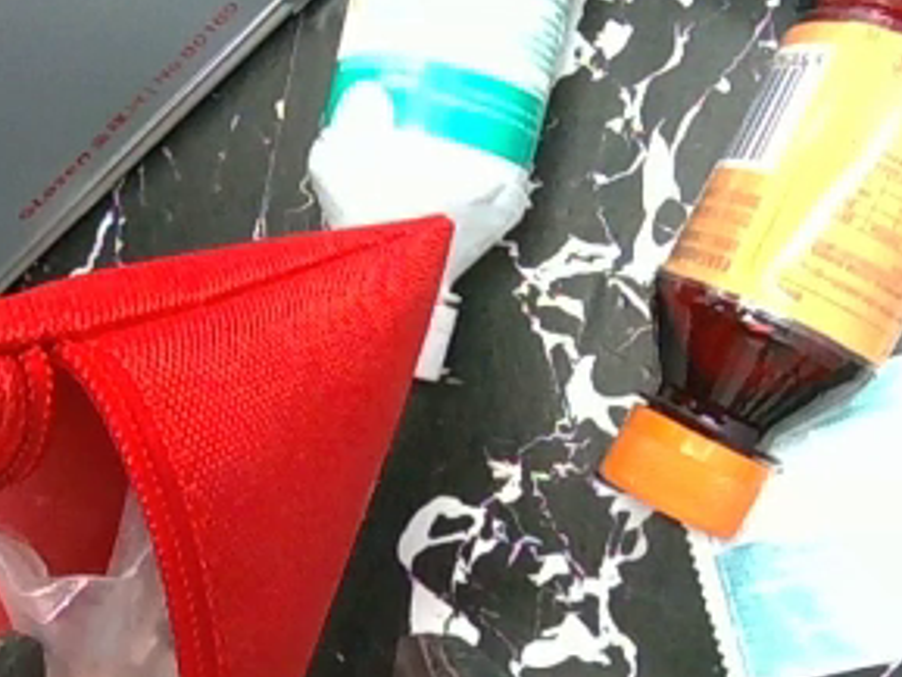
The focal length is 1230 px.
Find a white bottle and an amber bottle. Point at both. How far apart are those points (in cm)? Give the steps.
White bottle: at (457, 38), depth ~ 23.2 cm
Amber bottle: at (844, 160), depth ~ 20.2 cm
Gap across the image ~ 6.8 cm
Depth gap = 23.2 - 20.2 = 3.0 cm
Total distance = sqrt(gap across the image**2 + depth gap**2) = sqrt(6.8**2 + 3.0**2) = 7.4 cm
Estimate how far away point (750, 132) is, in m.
0.214
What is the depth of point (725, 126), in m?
0.251
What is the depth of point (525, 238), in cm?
27.0
